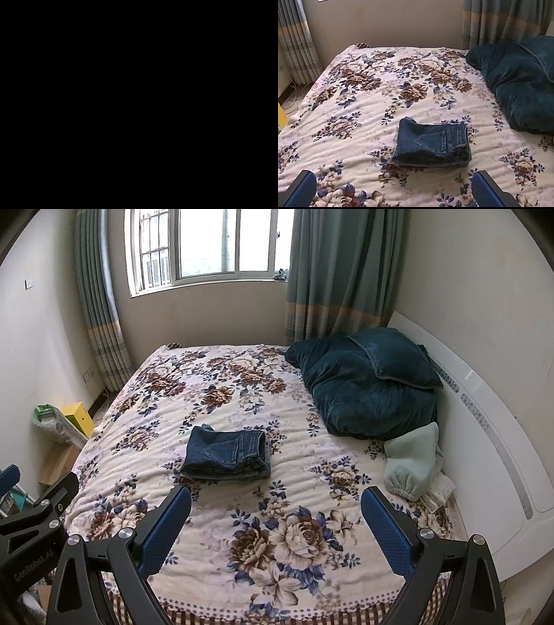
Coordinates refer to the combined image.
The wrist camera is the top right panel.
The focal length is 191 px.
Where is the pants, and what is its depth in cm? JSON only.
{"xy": [433, 146], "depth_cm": 69.7}
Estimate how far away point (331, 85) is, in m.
1.212
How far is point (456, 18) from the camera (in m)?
1.427
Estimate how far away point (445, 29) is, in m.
1.517
